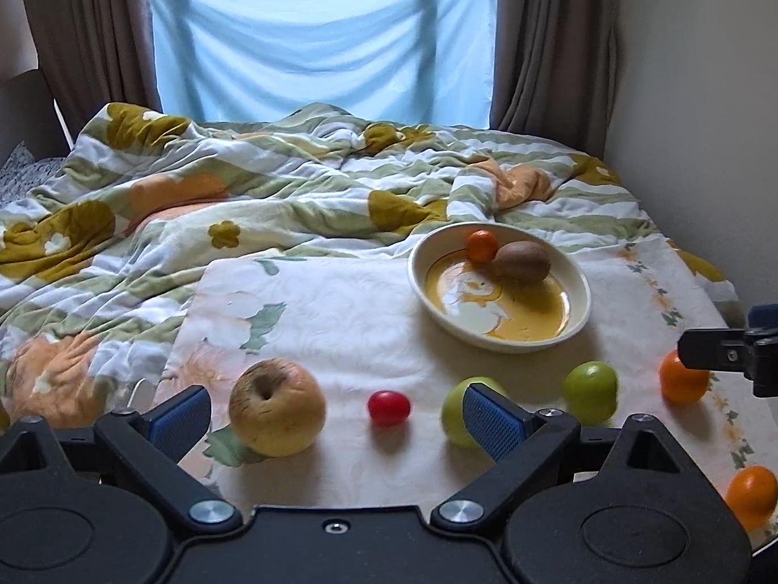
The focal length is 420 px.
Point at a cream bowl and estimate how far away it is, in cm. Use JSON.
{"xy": [444, 241], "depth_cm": 47.1}
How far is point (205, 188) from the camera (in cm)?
92.5
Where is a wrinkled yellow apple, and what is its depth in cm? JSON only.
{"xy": [277, 405], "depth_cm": 27.3}
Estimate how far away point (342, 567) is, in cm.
5.0
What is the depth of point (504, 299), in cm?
41.8
